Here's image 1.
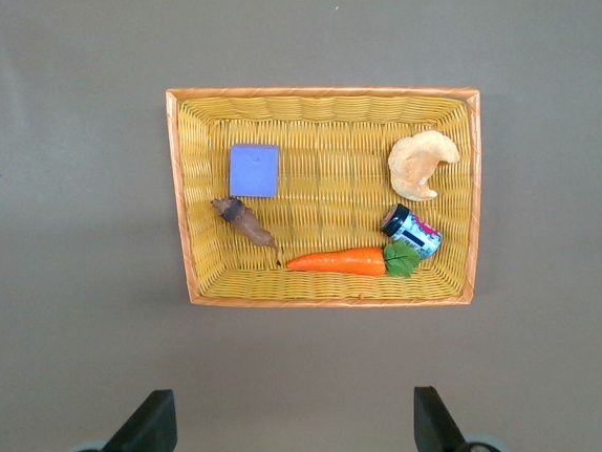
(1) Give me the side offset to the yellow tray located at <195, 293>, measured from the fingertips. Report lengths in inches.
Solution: Looks like 6.2 inches left.
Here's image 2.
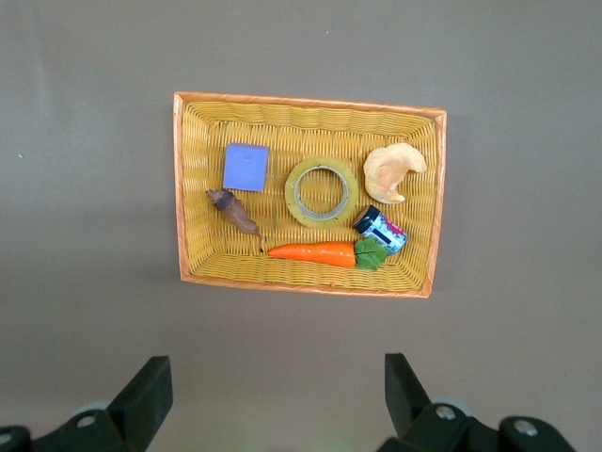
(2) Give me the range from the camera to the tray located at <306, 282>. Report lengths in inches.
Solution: Somewhere near 22.5 inches.
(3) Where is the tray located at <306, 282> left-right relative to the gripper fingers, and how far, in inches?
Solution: Probably 0.8 inches right.
